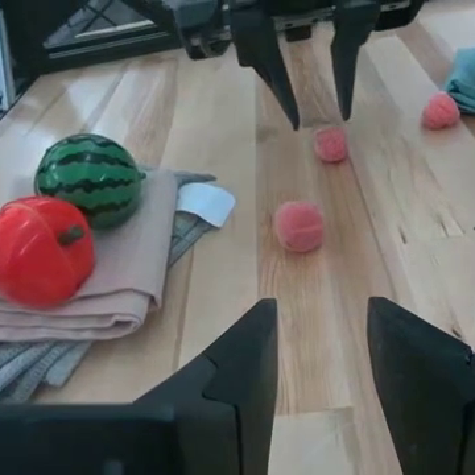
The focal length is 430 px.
Prompt: gripper has to go left to reach the red tomato at x=33, y=244? Return a boolean.
Response: True

Prompt: Sideways distance, fingertips to the green striped melon at x=89, y=173 (inches)?
Response: That's 4.9 inches to the left.

Prompt: Tell me the along-axis distance from the gripper's tips to the green striped melon at x=89, y=173. In inches, please.
Response: Roughly 6.0 inches ahead of the tips.

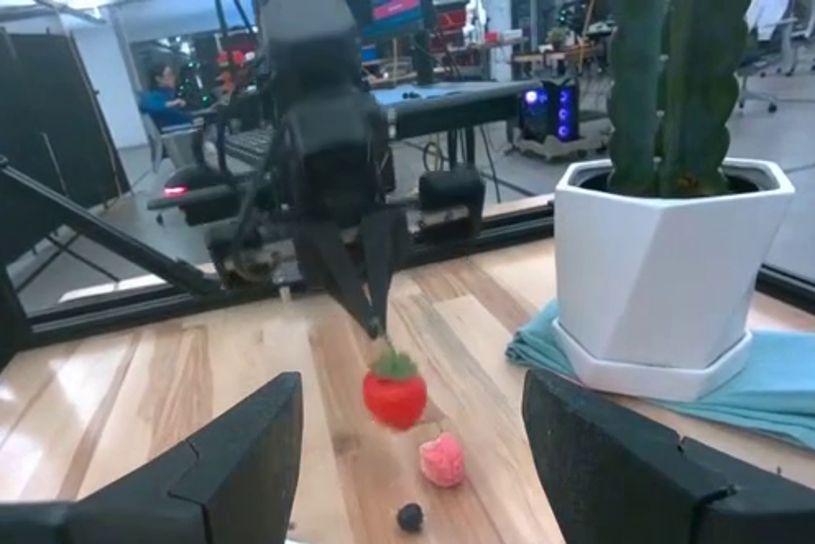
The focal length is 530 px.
Prompt: gripper has to go left to reach the teal cloth at x=805, y=395? Return a boolean.
Response: False

Prompt: Tell me the along-axis distance from the gripper's tips to the teal cloth at x=805, y=395. In inches, please.
Response: Roughly 7.2 inches ahead of the tips.

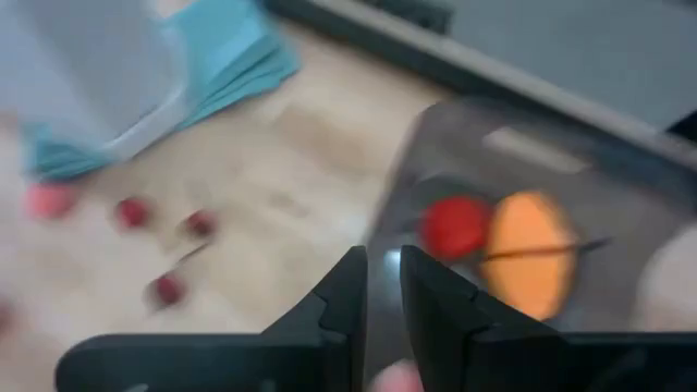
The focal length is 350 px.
Prompt: gripper has to go left to reach the small red cherry at x=132, y=207? Return a boolean.
Response: True

Prompt: Tell me the along-axis distance from the gripper's tips to the teal cloth at x=241, y=56. In inches, please.
Response: Roughly 8.5 inches ahead of the tips.

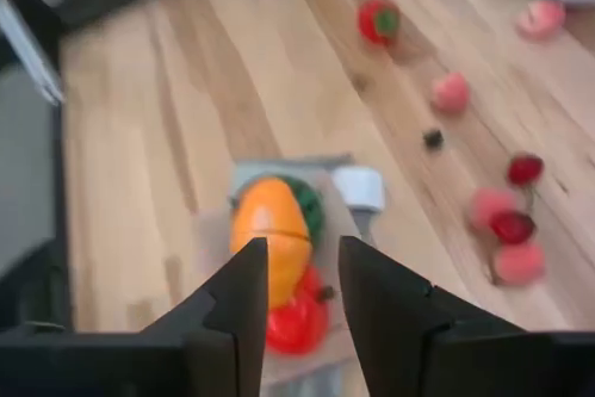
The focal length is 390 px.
Prompt: gripper has to go left to reach the red strawberry at x=513, y=225? Return a boolean.
Response: False

Prompt: Tell me the along-axis distance from the gripper's tips to the red strawberry at x=513, y=225. In inches, please.
Response: Roughly 5.1 inches ahead of the tips.

